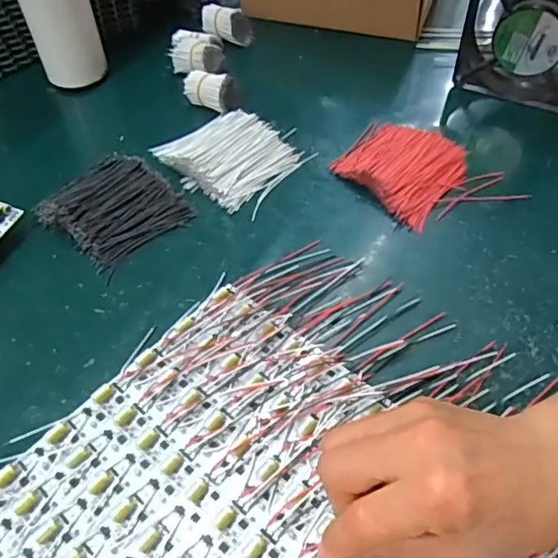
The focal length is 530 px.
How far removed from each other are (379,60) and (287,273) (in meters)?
0.307

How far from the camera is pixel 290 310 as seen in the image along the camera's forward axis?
0.377m

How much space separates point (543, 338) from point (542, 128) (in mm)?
253

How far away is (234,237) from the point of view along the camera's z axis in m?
0.423

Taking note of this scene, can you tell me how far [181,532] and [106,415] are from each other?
0.088 m

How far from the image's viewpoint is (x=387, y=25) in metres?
0.579

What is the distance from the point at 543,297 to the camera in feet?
1.241

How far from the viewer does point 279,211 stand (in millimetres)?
439

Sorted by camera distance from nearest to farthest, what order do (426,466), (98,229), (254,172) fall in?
1. (426,466)
2. (98,229)
3. (254,172)

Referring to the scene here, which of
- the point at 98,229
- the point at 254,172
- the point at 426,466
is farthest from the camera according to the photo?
the point at 254,172

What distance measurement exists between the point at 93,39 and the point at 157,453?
1.377ft

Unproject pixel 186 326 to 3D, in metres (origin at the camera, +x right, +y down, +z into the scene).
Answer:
(-0.064, 0.033, 0.366)

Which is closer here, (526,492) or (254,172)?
(526,492)

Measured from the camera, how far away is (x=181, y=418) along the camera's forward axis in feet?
1.077

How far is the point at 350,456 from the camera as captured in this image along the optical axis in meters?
0.246

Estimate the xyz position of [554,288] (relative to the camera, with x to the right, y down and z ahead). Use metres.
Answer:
(0.199, 0.007, 0.383)

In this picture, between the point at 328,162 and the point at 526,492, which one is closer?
the point at 526,492

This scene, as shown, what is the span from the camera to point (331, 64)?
22.18 inches

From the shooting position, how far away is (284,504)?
29.4 centimetres

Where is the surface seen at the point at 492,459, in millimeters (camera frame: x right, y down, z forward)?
(92, 78, 228)

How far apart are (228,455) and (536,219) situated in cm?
30.4

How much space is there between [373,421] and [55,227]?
30.6 centimetres

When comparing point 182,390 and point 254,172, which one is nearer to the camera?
point 182,390
